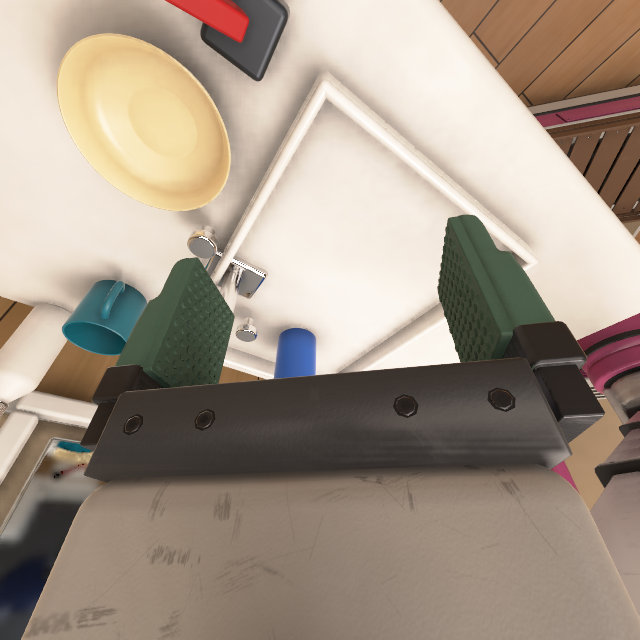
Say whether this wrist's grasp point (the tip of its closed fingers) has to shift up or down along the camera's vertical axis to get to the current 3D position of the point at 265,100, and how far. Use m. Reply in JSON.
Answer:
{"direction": "up", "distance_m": 0.199}

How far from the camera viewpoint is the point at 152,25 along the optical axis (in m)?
0.27

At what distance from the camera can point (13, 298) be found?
53.4cm

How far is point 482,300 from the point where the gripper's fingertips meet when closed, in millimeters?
64

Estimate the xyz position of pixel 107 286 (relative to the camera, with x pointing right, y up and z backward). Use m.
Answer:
(-0.334, 0.053, -0.483)

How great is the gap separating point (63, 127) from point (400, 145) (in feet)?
1.16

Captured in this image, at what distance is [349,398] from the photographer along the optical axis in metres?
0.07

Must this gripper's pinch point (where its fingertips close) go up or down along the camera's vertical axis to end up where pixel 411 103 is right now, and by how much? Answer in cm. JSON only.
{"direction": "up", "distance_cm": 19.7}

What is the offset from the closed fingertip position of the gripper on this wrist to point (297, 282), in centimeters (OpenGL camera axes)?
(-3.8, 4.1, -36.8)

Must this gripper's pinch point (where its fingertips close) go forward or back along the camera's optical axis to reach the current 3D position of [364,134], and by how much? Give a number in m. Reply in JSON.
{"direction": "forward", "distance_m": 0.199}

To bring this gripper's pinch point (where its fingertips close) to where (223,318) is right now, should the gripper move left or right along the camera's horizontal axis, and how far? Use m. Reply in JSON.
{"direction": "left", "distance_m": 0.045}

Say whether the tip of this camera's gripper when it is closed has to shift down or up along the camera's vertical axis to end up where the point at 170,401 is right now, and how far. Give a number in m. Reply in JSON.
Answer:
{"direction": "down", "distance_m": 0.038}

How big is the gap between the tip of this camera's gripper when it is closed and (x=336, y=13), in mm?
271

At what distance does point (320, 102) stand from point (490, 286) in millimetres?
273

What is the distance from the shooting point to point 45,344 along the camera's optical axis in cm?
50.8

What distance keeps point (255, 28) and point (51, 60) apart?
201mm

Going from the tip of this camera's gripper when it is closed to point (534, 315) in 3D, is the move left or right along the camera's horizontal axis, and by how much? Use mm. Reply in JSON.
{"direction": "right", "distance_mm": 51}

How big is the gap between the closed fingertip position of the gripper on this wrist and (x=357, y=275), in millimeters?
363

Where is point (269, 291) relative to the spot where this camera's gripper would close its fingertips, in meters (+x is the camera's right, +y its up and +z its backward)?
(-0.086, 0.028, -0.384)

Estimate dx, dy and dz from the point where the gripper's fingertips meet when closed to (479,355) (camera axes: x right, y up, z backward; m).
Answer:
(0.046, -0.030, 0.038)
